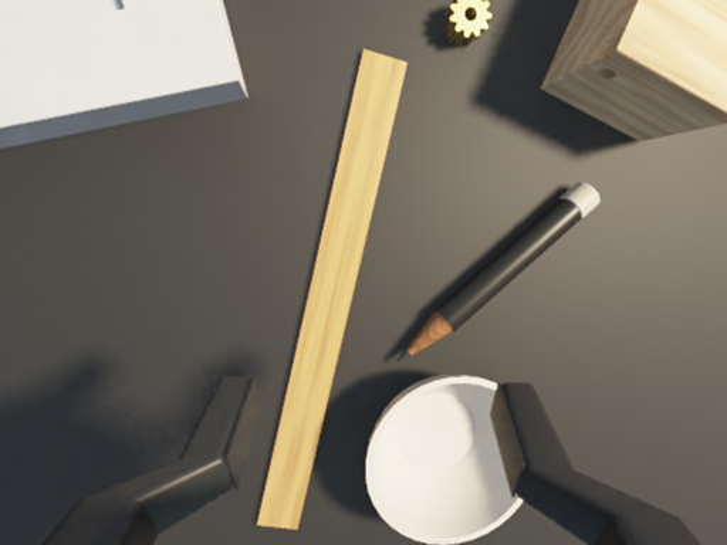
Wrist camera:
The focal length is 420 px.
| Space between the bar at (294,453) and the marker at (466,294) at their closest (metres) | 0.03 |
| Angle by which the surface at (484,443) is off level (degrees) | 42 |
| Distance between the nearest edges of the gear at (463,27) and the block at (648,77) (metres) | 0.04 |
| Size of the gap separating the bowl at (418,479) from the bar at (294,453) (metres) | 0.03 |
